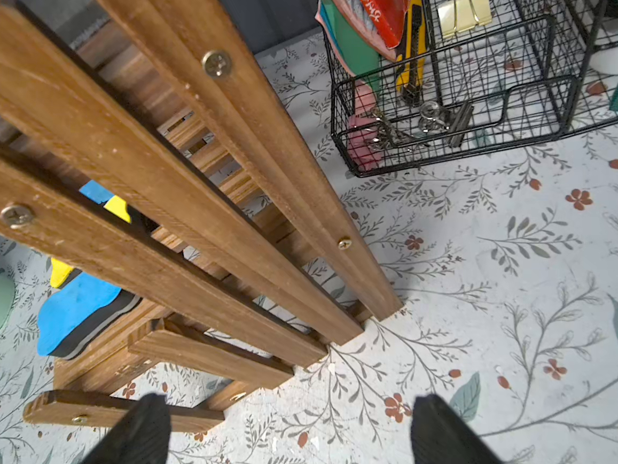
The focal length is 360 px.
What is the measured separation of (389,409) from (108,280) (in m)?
0.23

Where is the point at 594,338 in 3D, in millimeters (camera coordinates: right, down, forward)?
(194, 66, 259)

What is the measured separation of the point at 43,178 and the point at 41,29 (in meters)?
0.05

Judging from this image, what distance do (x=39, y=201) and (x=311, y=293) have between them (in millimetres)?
156

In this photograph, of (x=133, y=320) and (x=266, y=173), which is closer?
(x=266, y=173)

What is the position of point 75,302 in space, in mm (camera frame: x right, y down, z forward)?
(-162, 45, 245)

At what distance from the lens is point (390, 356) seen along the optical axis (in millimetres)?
303

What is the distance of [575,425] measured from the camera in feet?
0.81

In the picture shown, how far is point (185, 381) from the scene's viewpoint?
0.37 meters

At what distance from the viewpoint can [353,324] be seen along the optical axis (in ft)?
0.98

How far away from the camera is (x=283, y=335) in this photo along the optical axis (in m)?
0.26

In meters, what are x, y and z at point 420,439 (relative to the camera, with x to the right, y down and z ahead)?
(0.028, 0.049, 0.096)

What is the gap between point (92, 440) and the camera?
1.248 feet

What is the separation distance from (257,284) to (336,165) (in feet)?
0.75

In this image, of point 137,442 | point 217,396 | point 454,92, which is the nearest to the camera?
point 137,442

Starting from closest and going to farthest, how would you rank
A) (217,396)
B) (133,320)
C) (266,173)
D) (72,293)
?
(266,173)
(133,320)
(72,293)
(217,396)

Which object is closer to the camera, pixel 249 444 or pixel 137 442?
pixel 137 442

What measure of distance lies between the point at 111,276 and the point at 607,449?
0.30m

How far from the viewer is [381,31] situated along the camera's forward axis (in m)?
0.38

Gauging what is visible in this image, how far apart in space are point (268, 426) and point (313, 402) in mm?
45

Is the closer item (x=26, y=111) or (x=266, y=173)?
(x=26, y=111)

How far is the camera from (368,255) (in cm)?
22.5

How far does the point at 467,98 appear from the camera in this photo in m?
0.37
